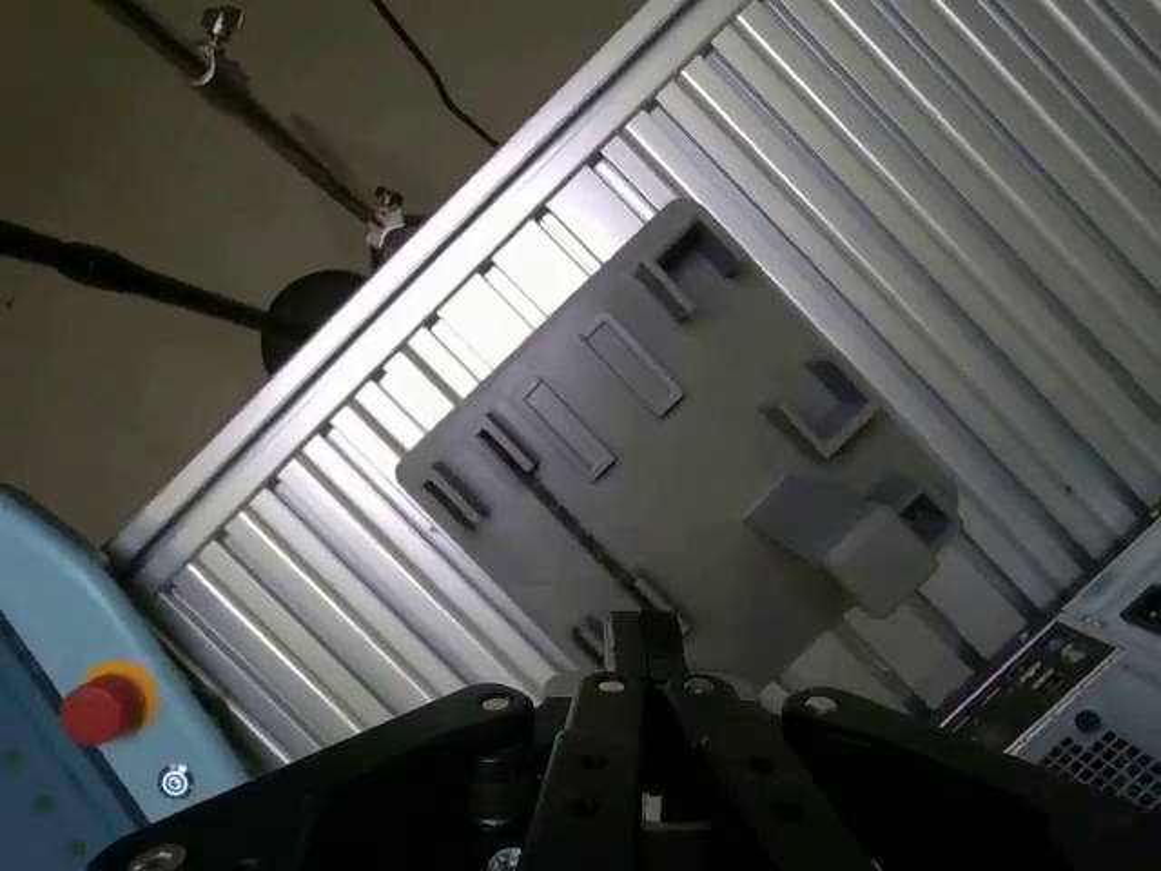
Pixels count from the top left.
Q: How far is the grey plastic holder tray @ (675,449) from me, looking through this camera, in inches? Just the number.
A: 14.4
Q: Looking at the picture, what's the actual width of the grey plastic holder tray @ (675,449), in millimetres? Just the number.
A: 198
